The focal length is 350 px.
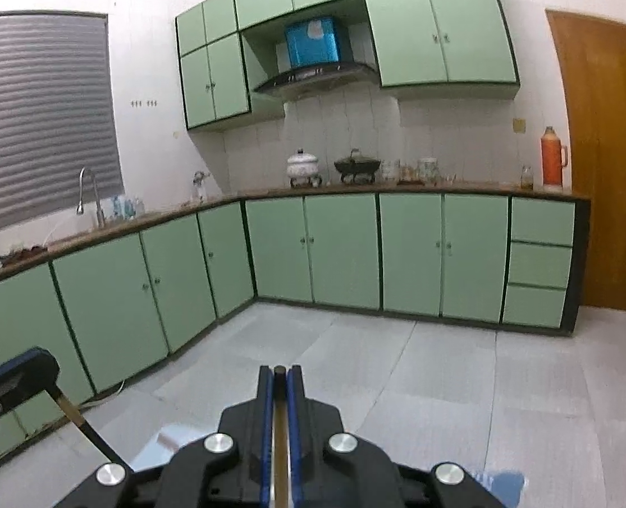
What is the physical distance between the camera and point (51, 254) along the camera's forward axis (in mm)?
1159

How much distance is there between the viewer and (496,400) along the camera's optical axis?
3.944ft

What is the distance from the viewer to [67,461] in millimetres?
937

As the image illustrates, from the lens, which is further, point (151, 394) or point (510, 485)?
point (151, 394)

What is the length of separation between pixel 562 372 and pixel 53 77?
10.633 ft

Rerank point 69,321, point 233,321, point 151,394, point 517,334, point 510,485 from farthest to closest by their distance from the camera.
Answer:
point 233,321 → point 517,334 → point 151,394 → point 69,321 → point 510,485

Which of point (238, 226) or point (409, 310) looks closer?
point (409, 310)

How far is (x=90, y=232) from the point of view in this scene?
1593 millimetres

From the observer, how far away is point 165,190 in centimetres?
234.1

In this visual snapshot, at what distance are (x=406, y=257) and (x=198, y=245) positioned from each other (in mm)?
1202

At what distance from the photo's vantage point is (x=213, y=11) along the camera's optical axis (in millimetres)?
2054

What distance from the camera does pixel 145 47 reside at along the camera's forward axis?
80.36 inches

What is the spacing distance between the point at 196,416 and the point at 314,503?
146.1cm

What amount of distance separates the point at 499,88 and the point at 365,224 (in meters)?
1.154

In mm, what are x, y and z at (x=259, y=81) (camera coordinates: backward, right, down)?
(-2256, -358, -1267)

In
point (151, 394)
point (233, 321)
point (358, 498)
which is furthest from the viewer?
point (233, 321)

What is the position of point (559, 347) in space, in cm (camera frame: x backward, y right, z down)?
(-146.3, 135.3, 45.3)

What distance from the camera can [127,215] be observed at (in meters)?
2.029

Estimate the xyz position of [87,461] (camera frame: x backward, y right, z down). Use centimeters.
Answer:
(-95.9, -88.7, 80.7)

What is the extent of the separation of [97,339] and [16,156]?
117.6cm

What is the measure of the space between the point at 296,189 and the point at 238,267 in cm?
65.5

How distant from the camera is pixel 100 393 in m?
1.347
